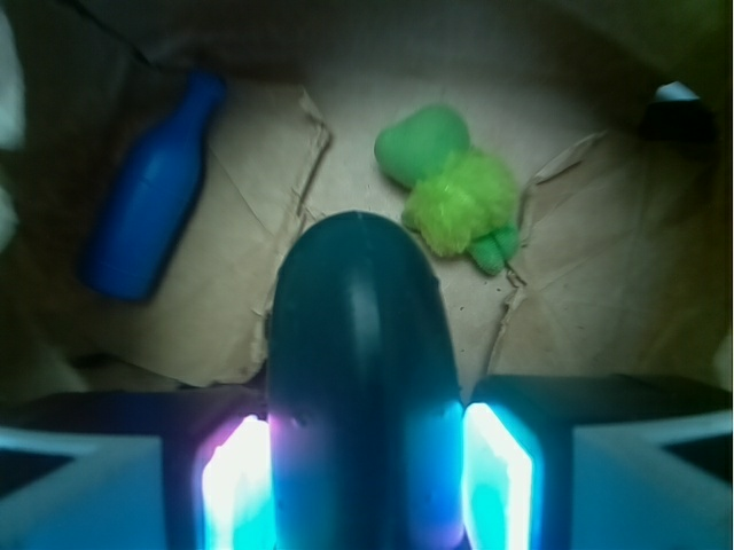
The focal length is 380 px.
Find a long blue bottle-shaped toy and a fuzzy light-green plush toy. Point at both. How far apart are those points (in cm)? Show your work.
Long blue bottle-shaped toy: pixel (150, 194), depth ≈ 15.8 cm
Fuzzy light-green plush toy: pixel (459, 194), depth ≈ 14.1 cm
Offset in the image plane ≈ 12.6 cm
Depth offset = 15.8 - 14.1 = 1.7 cm
Total distance = sqrt(offset in the image plane^2 + depth offset^2) = sqrt(12.6^2 + 1.7^2) = 12.7 cm
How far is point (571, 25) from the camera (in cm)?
12.7
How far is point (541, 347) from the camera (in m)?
0.170
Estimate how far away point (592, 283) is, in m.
0.165
